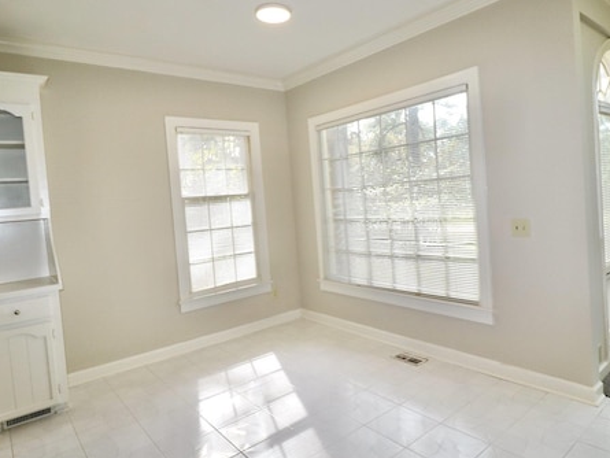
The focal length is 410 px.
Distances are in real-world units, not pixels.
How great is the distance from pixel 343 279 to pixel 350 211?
0.71 meters

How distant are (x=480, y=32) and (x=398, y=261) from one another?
6.28 ft

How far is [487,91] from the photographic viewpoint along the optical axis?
2676 millimetres

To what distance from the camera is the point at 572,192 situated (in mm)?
2316

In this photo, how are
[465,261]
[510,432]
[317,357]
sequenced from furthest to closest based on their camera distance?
[317,357] > [465,261] > [510,432]

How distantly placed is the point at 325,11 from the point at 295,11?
0.70 ft

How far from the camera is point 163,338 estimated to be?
154 inches

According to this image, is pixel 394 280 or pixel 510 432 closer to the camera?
pixel 510 432

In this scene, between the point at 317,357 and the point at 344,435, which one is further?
the point at 317,357

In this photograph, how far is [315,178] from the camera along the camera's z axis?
432cm

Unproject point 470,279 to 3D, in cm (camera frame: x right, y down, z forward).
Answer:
(126, 38, 297)

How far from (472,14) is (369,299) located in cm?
254

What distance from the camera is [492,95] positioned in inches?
104

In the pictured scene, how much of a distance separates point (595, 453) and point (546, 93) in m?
2.03

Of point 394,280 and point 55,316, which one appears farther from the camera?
point 394,280

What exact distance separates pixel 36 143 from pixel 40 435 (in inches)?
75.5

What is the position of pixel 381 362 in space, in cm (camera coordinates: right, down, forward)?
(64, 109, 333)

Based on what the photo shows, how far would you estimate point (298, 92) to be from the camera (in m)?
4.42

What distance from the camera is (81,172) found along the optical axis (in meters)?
3.49

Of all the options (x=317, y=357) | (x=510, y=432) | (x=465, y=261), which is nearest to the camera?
(x=510, y=432)

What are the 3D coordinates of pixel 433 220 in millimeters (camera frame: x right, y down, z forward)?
(1047, -74, 3192)

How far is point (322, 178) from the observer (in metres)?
4.29

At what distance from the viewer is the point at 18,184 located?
307 cm
